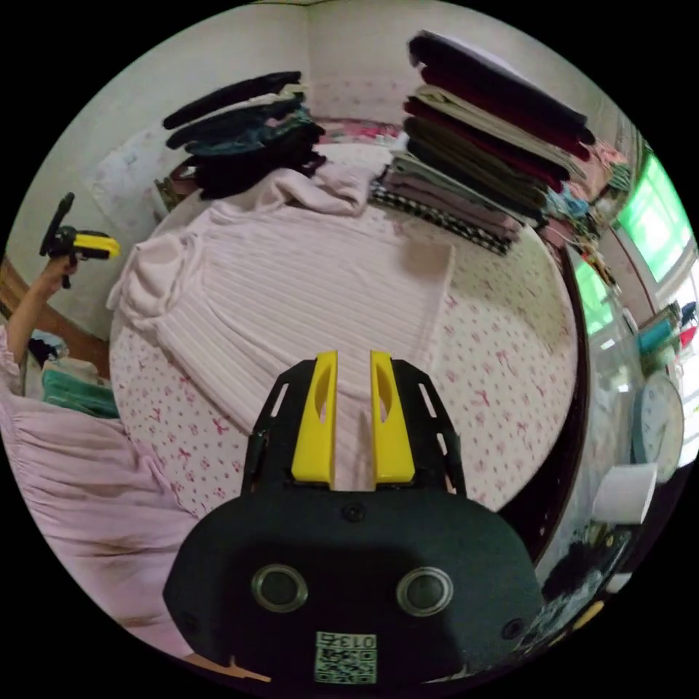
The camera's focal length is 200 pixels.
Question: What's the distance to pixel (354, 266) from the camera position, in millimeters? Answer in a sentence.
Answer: The camera is separated from pixel (354, 266) by 359 millimeters.

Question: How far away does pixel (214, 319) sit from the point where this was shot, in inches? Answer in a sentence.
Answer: From the lens, pixel (214, 319) is about 12.3 inches away.

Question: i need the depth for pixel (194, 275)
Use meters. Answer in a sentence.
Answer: In this image, the depth of pixel (194, 275) is roughly 0.359 meters.

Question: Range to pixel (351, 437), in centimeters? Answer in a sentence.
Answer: In camera coordinates, pixel (351, 437) has a depth of 25.2 centimeters.

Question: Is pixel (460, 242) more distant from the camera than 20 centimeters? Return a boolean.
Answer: True

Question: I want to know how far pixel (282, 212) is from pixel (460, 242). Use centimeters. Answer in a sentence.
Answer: The direct distance between pixel (282, 212) and pixel (460, 242) works out to 43.7 centimeters.

